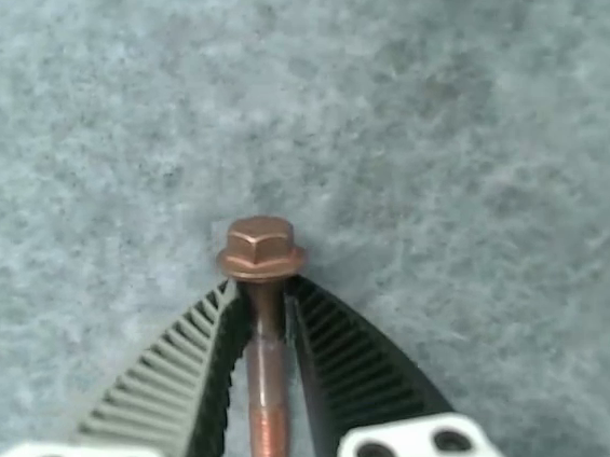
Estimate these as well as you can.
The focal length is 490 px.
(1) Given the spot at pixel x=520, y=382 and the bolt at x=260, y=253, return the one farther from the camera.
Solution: The spot at pixel x=520, y=382
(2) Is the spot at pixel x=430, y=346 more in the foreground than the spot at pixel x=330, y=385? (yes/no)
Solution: No
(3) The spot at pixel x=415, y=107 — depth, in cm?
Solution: 12.1 centimetres
